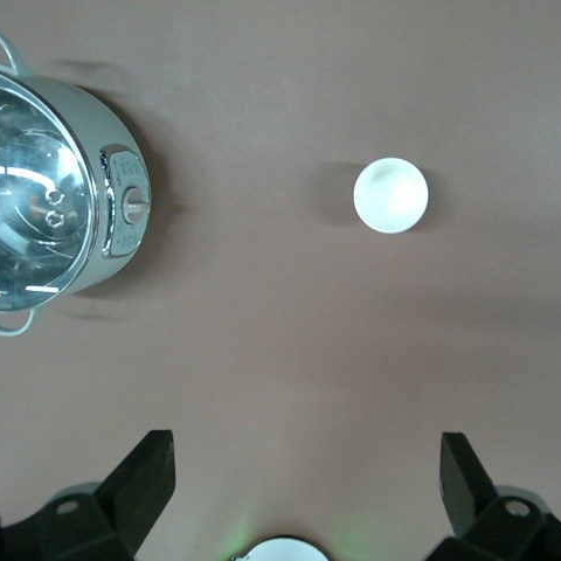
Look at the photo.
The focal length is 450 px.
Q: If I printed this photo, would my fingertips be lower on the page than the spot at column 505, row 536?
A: No.
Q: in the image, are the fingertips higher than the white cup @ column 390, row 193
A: No.
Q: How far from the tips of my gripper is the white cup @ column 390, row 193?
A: 391 millimetres.
